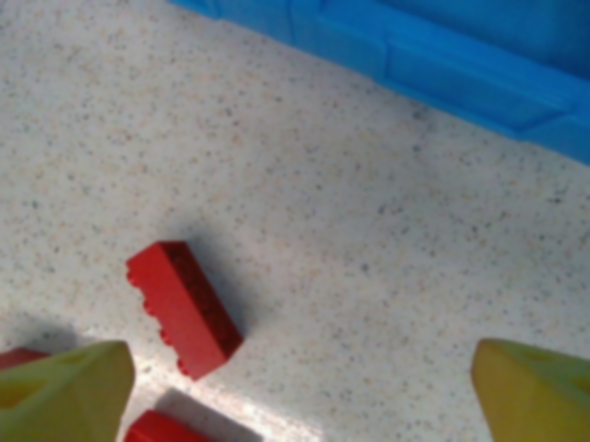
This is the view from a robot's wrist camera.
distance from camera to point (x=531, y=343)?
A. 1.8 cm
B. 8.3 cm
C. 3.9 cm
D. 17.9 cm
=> D
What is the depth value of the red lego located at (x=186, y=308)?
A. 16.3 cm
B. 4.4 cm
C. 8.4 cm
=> A
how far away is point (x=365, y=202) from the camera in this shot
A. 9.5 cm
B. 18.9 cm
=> B
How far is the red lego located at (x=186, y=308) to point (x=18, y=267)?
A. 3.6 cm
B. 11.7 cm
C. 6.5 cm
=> B
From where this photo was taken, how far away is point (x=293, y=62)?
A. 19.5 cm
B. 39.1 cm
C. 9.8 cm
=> A
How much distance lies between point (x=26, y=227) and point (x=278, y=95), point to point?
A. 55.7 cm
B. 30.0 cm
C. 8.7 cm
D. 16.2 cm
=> D
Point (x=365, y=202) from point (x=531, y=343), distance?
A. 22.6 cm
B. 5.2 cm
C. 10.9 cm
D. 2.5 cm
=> C
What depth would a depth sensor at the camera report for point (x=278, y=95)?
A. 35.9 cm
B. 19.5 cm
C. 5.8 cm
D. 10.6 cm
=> B
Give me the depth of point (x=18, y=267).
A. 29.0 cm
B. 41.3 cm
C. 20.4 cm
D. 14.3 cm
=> C
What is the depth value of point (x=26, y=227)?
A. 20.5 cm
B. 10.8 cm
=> A
